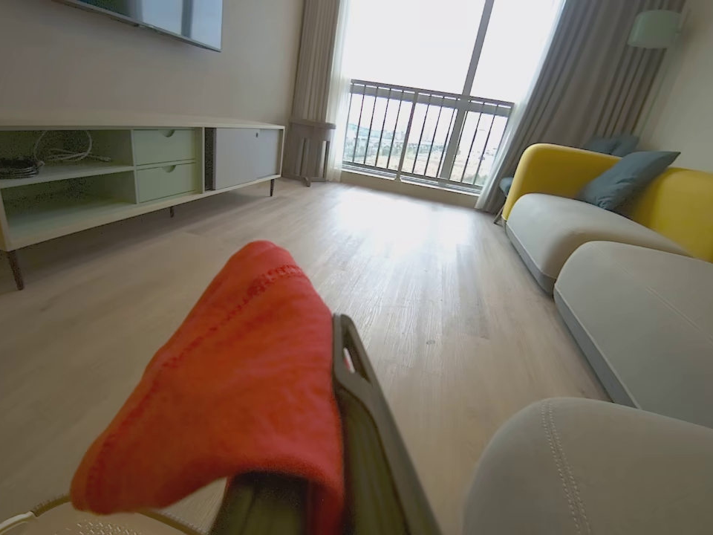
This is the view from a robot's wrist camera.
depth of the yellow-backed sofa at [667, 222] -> 1.86m
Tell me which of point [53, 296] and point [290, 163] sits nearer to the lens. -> point [53, 296]
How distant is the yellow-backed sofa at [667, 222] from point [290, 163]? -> 2.71m
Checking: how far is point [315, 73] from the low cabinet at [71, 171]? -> 2.64m
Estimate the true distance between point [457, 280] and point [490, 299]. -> 0.19m
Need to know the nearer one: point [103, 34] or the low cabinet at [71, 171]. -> the low cabinet at [71, 171]
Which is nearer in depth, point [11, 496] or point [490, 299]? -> point [11, 496]
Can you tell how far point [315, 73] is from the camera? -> 3.28m
